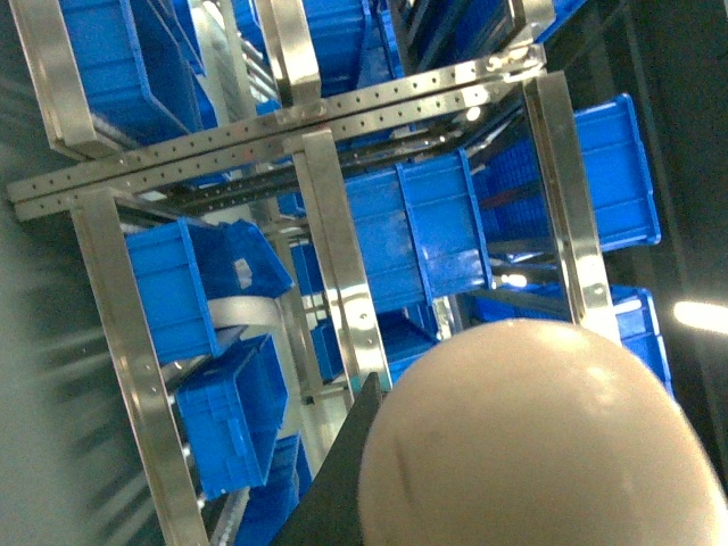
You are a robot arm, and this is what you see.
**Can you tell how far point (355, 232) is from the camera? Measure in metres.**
~1.069 metres.

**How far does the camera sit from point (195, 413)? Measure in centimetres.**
~122.8 centimetres.

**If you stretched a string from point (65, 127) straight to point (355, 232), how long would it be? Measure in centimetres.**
~72.5 centimetres.

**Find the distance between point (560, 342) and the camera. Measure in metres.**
~0.074 metres.

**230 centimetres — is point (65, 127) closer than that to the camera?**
Yes.

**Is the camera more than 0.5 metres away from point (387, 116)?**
Yes.

